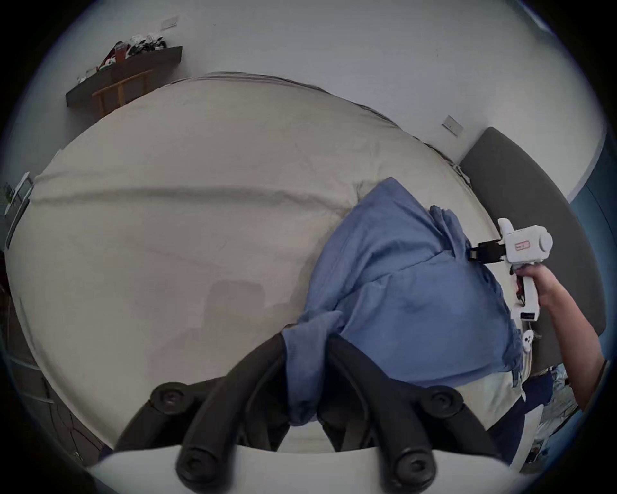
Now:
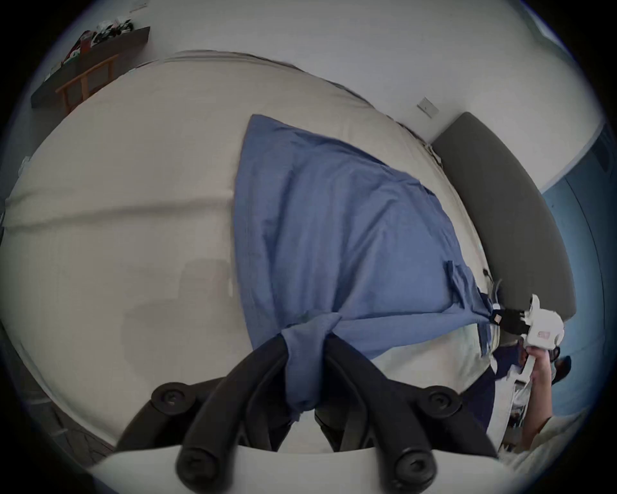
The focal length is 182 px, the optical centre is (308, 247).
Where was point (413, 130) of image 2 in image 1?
[441, 150]
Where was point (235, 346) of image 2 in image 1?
[227, 349]
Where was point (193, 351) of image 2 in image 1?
[180, 345]
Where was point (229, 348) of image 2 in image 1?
[220, 350]
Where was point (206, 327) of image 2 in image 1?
[200, 322]
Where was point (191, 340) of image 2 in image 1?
[181, 333]
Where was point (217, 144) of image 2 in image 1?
[242, 150]
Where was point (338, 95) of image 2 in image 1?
[365, 116]
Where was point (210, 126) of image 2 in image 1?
[236, 136]
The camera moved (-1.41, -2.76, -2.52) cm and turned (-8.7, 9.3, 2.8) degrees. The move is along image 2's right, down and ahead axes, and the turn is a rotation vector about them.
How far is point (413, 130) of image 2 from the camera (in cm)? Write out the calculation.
Match in image 1: (441, 150)
Lens distortion: too large to triangulate
Estimated depth ≈ 105.8 cm
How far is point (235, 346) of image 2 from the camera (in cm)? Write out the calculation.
Match in image 1: (227, 349)
Lens distortion: too large to triangulate
Estimated depth ≈ 15.9 cm
